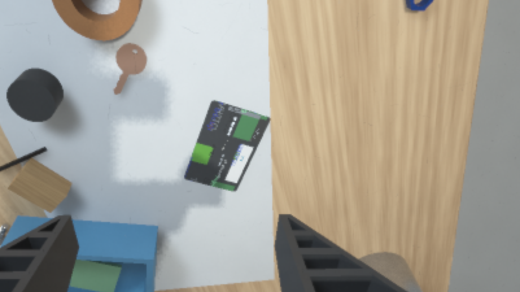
How far away is the card from the hand's fingertips? Tell me briefly. My estimate: 223 mm.
Could you tell me how far to the left or right the roll of tape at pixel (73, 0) is from the fingers? Tell me briefly. 78 mm left, approximately.
tcp to the driver bit along the approach axis, how far
Tell me briefly. Roughly 199 mm ahead of the tips.
Give the lateral move that would center the gripper on the cylinder at pixel (35, 95). Answer in a sentence. That's 118 mm left.
Along the gripper's pointing direction, how far is the fingertip plane from the roll of tape? Tell me briefly. About 185 mm.
Find the left/right offset of the key relative to the tips of the gripper. Answer in a sentence. I'd say 49 mm left.
What is the lateral distance, with direction, from the gripper tips to the block at pixel (40, 186)? Tell me briefly. Just about 139 mm left.
